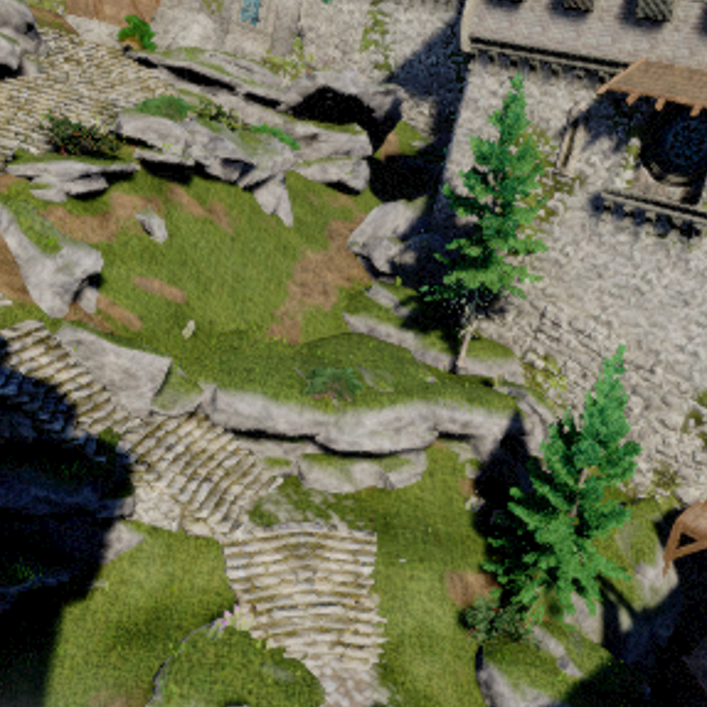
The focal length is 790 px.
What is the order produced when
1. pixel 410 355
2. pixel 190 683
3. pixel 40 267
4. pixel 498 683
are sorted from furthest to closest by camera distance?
pixel 410 355, pixel 40 267, pixel 498 683, pixel 190 683

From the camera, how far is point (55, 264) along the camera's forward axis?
24.0m

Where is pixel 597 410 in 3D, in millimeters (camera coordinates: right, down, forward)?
(6792, 1571, 21052)

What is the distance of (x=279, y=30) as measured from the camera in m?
41.1

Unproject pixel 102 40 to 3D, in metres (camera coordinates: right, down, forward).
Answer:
(-11.08, -14.16, 37.54)

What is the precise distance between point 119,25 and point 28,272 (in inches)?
770

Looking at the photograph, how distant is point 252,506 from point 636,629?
1251cm

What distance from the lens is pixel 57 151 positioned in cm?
2798

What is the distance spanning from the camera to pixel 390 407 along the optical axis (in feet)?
82.6

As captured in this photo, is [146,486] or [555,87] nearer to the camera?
[146,486]

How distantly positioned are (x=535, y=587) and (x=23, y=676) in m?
13.0

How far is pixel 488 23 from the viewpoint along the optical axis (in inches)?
1228

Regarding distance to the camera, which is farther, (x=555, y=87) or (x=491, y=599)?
(x=555, y=87)

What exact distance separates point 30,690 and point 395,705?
8232 millimetres

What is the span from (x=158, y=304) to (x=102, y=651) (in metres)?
11.2

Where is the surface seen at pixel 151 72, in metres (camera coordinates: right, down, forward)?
(-8.84, -12.66, 37.11)

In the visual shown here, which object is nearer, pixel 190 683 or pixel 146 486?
pixel 190 683

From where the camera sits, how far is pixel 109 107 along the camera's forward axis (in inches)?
1157

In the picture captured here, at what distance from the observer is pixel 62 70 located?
3317 centimetres

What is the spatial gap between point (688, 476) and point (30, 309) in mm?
22094

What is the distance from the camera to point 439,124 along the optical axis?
4886 cm

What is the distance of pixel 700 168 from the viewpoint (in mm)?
27081

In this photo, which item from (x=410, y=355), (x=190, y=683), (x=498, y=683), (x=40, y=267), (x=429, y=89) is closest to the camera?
(x=190, y=683)
